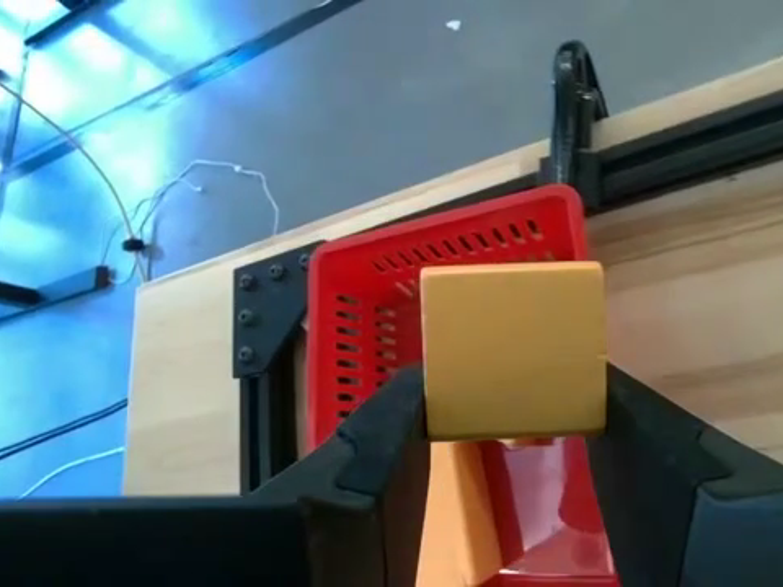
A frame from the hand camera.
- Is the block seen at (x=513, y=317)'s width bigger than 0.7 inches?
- Yes.
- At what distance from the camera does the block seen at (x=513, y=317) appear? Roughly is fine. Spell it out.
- Three inches.
